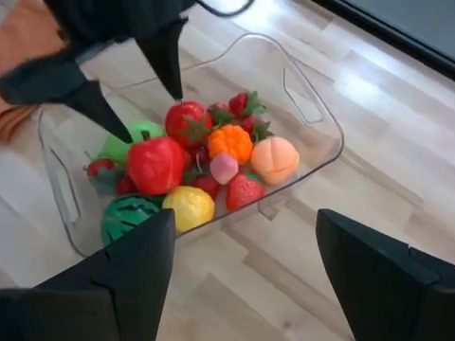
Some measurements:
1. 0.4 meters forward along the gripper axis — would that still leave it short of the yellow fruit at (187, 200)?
no
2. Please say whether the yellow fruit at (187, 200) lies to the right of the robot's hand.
no
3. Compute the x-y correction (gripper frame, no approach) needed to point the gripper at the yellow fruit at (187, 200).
left by 0.050 meters and down by 0.080 meters
